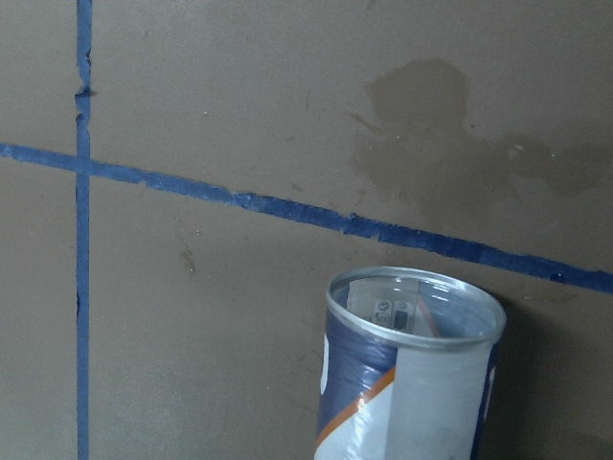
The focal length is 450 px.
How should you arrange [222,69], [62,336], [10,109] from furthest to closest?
[62,336] > [10,109] > [222,69]

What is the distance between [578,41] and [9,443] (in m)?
0.471

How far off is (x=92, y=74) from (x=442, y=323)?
240 millimetres

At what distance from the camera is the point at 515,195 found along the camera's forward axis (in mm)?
206

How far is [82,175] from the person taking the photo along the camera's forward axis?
0.916 feet

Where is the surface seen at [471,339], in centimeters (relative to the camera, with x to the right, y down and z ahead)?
(6.0, 3.9, 16.2)

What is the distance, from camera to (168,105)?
9.86 inches

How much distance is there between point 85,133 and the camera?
0.271 metres

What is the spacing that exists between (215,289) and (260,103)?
4.40 inches

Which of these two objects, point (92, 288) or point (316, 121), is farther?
point (92, 288)

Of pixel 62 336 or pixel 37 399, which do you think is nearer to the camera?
pixel 62 336

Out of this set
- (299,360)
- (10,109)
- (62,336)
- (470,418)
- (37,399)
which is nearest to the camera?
(470,418)

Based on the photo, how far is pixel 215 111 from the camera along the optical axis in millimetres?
243

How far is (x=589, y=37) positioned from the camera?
185mm

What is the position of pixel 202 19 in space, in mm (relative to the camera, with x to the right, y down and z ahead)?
(-55, -112, 234)

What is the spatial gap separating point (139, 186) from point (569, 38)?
0.233 meters

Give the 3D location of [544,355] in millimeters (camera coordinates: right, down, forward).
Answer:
(116, 60, 218)

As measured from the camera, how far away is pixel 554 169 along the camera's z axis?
199mm

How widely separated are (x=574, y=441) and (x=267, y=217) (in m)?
0.194

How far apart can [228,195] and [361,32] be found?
0.109 m

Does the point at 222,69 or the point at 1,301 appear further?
the point at 1,301

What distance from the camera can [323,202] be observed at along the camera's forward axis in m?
0.235

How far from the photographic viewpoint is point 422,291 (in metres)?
0.222
